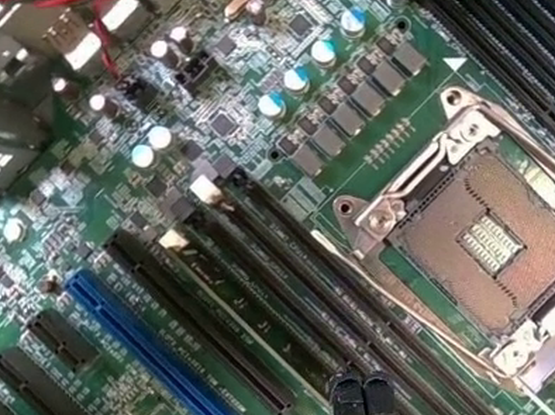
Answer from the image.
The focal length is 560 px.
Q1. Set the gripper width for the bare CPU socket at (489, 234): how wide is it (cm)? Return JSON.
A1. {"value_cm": 5.8}

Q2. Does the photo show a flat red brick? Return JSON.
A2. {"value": false}

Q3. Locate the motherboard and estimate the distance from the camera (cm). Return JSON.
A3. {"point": [292, 162], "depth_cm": 20.5}

